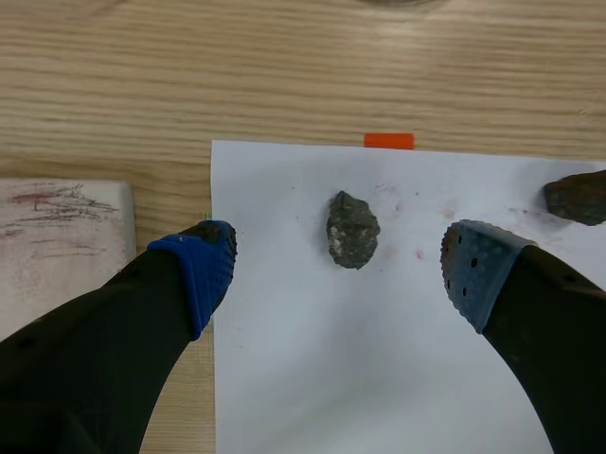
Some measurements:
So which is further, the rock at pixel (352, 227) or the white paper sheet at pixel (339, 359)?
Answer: white paper sheet
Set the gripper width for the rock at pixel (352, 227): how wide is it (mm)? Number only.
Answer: 20
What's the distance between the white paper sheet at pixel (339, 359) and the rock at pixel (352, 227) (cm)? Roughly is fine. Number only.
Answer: 7
